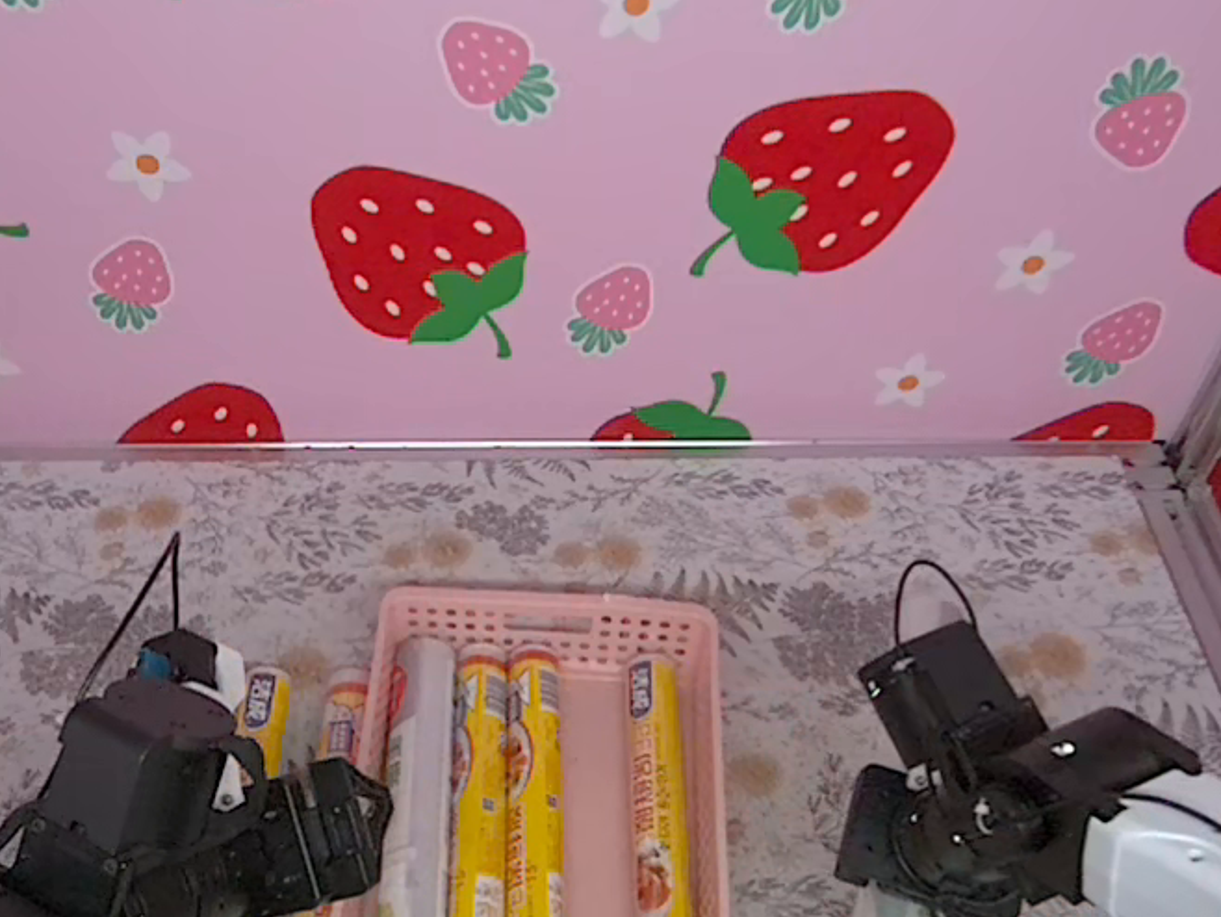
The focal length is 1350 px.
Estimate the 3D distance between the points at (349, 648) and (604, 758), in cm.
22.7
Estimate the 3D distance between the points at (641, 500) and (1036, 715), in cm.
56.9
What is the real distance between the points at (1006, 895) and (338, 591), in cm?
58.6
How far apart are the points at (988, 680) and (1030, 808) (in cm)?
9.0
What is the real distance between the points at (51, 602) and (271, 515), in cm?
20.0
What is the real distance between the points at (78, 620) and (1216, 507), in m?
1.030
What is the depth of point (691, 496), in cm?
120.9
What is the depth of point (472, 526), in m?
1.190
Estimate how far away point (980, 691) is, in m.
0.673
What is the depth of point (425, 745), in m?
0.994
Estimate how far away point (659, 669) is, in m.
1.042
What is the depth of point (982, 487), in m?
1.220
